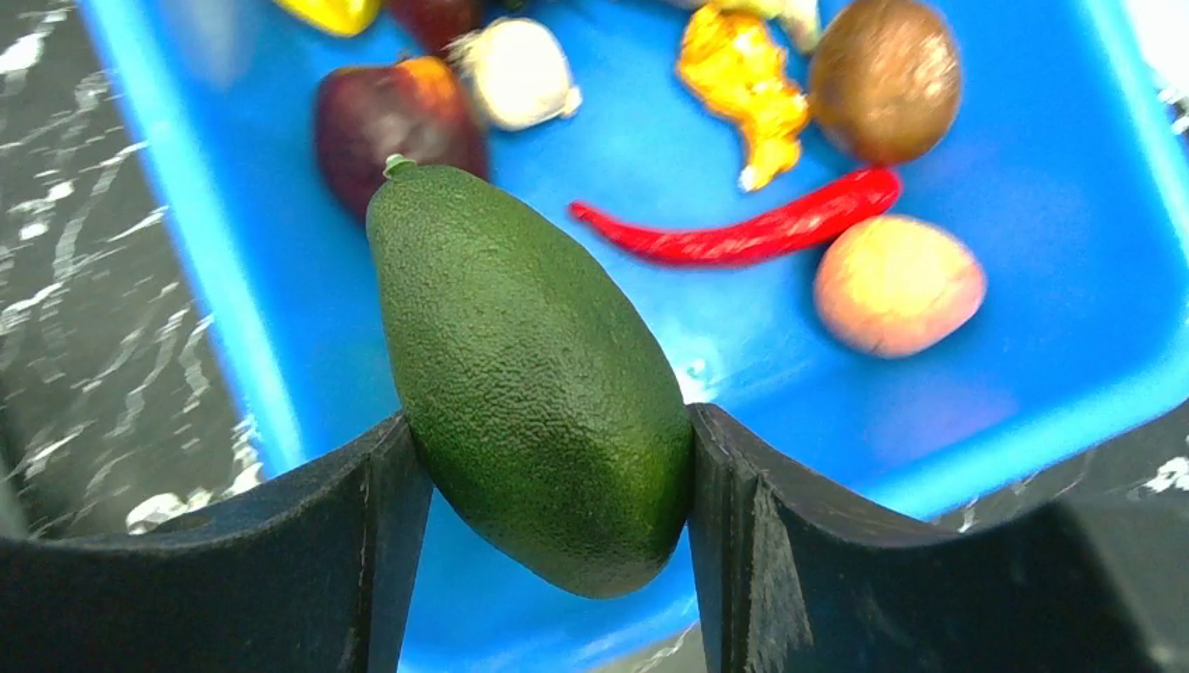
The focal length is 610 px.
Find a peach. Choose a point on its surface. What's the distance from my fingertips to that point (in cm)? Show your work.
Where the fingertips would meet: pixel (561, 413), depth ≈ 14.9 cm
Peach: pixel (898, 285), depth ≈ 25.4 cm
Ahead = object depth - fingertip depth = 25.4 - 14.9 = 10.5 cm
Right of the fingertips ≈ 13.5 cm
Down from the fingertips ≈ -4.1 cm
Total distance = √(ahead² + right² + down²) = √(10.5² + 13.5² + (-4.1)²) = 17.6 cm
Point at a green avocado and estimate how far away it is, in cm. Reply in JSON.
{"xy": [533, 380], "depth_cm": 11.0}
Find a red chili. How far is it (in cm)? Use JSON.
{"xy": [759, 232], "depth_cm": 28.8}
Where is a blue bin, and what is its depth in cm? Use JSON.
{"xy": [212, 239], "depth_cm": 17.4}
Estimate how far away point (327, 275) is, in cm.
22.7
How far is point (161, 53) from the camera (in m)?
0.178
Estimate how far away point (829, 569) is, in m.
0.063
